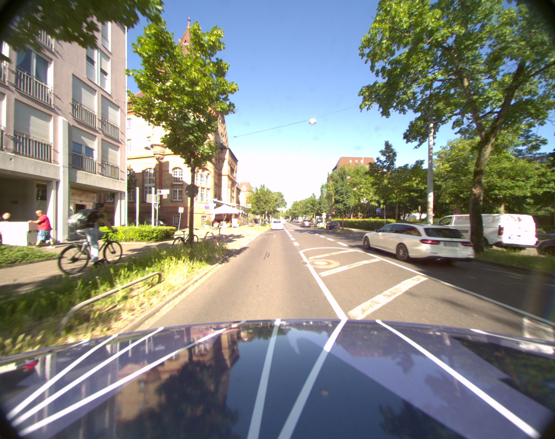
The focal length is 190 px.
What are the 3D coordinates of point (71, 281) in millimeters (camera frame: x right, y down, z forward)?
(-4932, 1424, 4649)

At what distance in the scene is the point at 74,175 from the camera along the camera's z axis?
35.5ft

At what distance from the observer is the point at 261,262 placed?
24.9ft

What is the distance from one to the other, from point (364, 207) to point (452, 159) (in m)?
28.1

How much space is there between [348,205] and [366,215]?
3645 centimetres

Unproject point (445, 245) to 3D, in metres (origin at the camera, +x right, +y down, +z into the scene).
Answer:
(4.86, 0.69, 5.67)

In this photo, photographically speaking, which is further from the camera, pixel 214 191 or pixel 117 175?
pixel 214 191

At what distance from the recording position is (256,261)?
7850 mm

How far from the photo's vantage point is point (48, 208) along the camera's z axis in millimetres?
11148

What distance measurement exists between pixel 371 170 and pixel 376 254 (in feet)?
30.7

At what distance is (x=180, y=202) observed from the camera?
2820 centimetres

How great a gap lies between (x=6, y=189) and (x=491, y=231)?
2509 cm

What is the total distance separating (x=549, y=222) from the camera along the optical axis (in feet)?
79.5

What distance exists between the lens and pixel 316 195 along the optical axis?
164ft

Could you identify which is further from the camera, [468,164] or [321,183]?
[321,183]

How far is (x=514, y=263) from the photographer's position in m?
7.20

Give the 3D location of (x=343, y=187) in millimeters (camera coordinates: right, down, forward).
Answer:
(8840, -4619, 26420)

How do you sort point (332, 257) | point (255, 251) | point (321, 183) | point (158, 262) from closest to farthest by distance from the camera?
point (158, 262) < point (332, 257) < point (255, 251) < point (321, 183)

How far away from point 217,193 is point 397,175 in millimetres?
34146

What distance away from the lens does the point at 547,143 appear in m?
9.10

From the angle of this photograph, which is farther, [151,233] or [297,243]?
[297,243]

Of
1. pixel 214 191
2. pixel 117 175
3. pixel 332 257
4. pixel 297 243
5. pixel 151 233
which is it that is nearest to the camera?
pixel 332 257

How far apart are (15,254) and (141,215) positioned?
2764 cm
